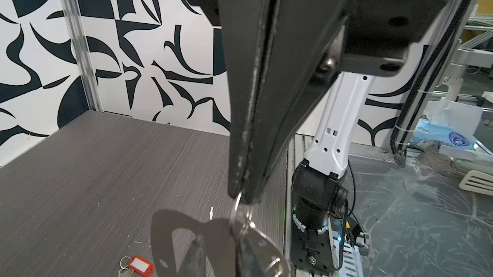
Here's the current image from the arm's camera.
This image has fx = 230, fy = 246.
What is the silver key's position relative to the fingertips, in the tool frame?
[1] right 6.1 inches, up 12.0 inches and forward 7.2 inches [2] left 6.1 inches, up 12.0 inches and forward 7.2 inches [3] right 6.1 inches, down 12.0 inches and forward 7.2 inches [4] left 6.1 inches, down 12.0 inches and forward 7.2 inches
4
